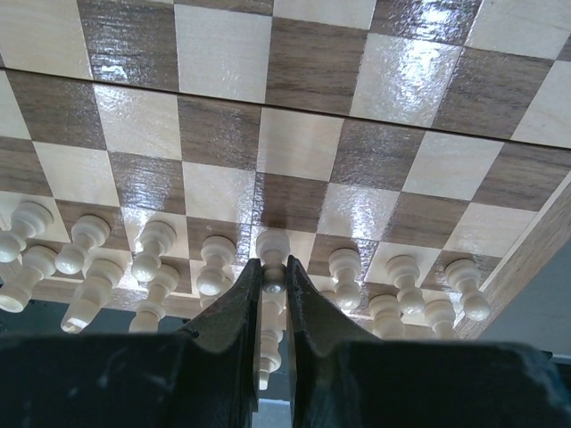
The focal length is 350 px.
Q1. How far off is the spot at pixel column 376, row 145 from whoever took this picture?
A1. It's roughly 5.3 in from the lens.

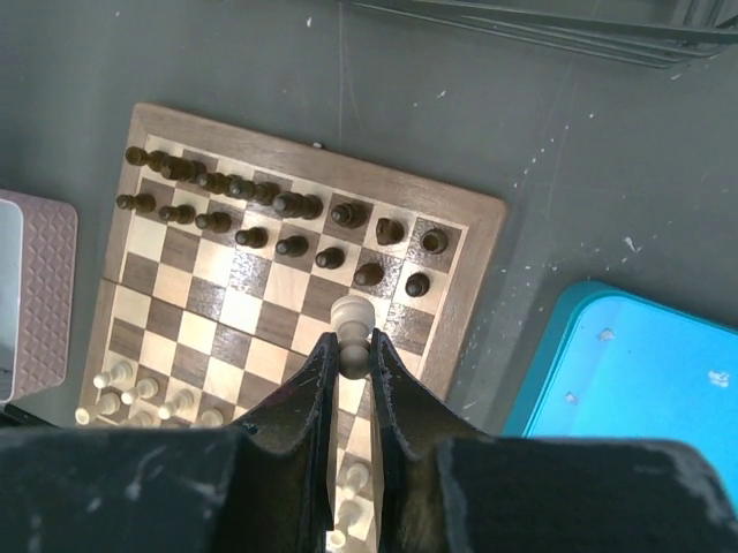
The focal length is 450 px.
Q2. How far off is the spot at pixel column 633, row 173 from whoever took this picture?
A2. It's roughly 11.3 in from the lens.

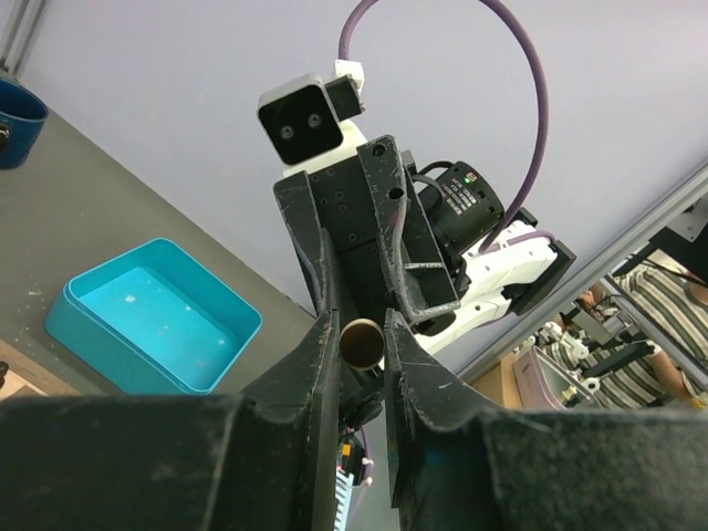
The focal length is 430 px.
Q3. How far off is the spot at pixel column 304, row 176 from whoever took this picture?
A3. It's roughly 9.5 in from the lens.

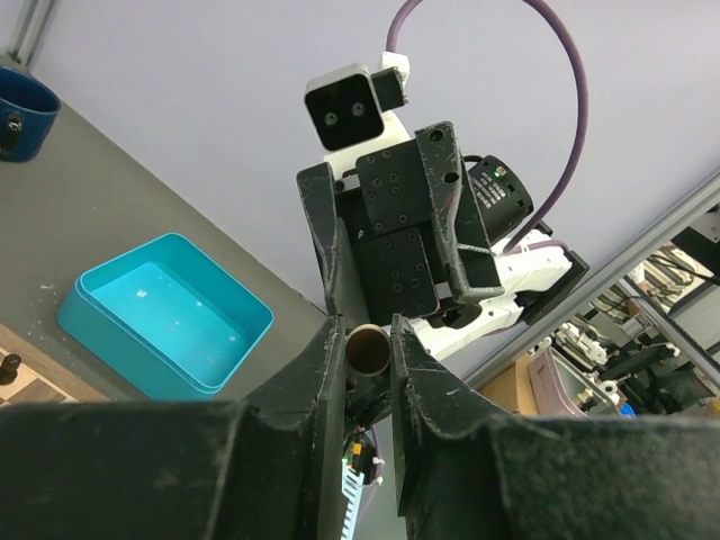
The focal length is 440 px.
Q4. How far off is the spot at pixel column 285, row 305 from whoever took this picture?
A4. It's roughly 29.5 in from the lens.

